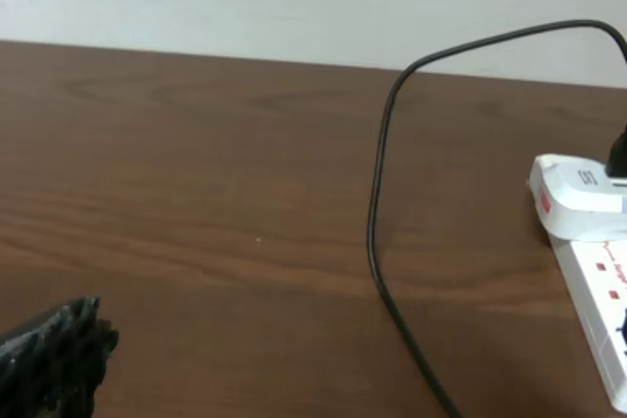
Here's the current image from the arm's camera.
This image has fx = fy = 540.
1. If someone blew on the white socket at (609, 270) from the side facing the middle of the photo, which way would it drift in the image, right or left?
Right
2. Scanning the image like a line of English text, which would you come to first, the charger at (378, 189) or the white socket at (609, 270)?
The charger
